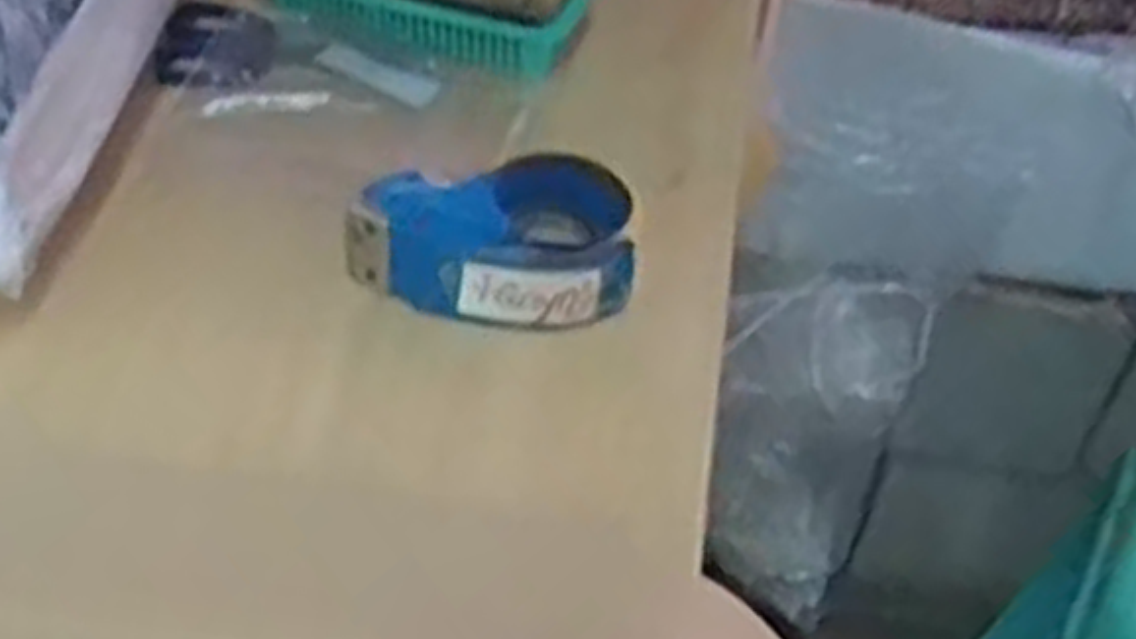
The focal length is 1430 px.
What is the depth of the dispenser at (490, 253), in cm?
80.4
